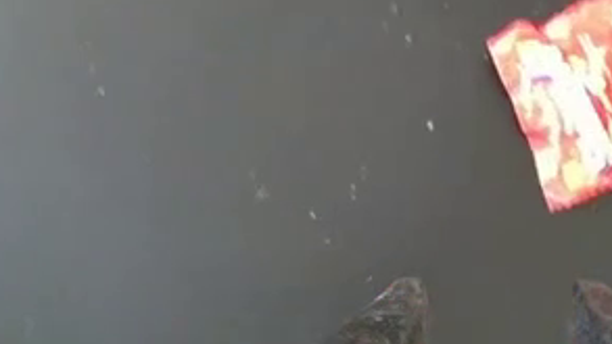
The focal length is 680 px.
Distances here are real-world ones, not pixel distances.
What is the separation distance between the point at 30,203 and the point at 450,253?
0.166m

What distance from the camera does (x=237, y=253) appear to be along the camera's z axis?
28.0 centimetres

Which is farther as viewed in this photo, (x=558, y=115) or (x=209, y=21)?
(x=209, y=21)

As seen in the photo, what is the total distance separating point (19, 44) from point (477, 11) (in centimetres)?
18.8

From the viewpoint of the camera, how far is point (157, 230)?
0.931 ft

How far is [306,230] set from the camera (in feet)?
0.916

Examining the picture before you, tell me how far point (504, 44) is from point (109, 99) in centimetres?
16.4

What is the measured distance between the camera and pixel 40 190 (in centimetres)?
29.0

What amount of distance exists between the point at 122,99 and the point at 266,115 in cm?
5.8

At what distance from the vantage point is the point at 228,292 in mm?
277

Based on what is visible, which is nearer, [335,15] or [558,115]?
[558,115]

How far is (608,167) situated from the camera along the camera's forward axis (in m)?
0.264

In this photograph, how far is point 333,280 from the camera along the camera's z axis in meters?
0.275

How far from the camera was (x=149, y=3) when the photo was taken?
301mm

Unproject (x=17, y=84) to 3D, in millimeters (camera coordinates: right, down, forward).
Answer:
(-112, -35, 298)

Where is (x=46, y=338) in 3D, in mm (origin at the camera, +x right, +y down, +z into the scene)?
(-96, 64, 279)

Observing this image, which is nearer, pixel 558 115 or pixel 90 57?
pixel 558 115

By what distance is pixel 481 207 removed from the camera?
0.903 feet

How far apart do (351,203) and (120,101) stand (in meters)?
0.102

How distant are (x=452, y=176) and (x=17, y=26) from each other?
0.186 metres

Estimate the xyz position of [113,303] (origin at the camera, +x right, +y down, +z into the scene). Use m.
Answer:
(-0.072, 0.051, 0.280)
